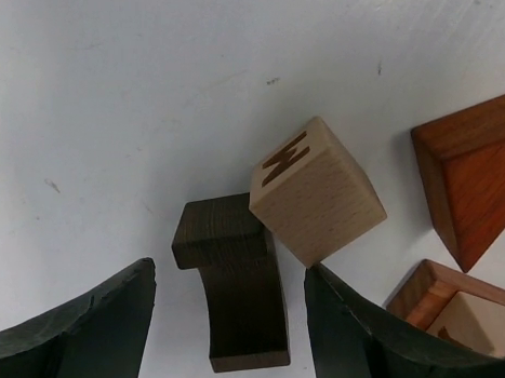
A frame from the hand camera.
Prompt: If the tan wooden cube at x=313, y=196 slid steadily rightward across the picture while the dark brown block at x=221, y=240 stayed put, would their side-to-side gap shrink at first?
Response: No

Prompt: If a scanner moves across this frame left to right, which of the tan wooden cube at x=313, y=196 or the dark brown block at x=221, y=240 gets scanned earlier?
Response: The dark brown block

